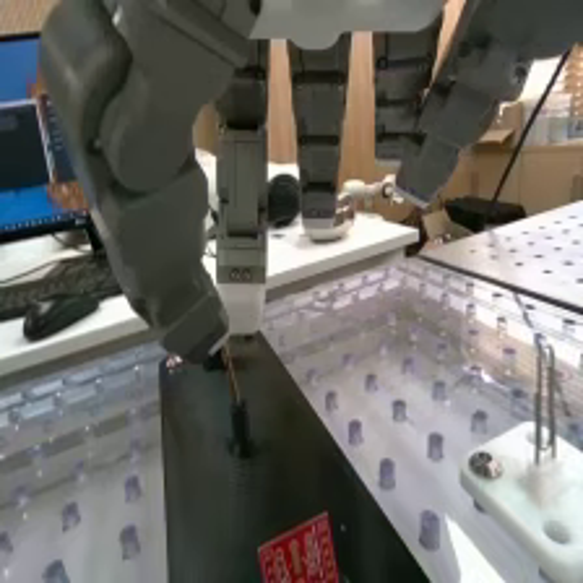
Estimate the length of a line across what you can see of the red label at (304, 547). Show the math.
Physical span ~ 2.0 cm
Edges: (258, 547), (334, 547)
Span in pixels = 334 - 258 = 76 px
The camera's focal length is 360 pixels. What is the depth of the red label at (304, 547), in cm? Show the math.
Distance from the camera = focal length * physical span / span in pixels = 360 * 2.0 / 76 = 9.5 cm
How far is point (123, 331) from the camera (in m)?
0.533
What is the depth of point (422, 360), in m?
0.204
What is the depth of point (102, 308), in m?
0.588
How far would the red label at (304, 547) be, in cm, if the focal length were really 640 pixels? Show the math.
Distance from the camera = focal length * physical span / span in pixels = 640 * 2.0 / 76 = 16.8 cm
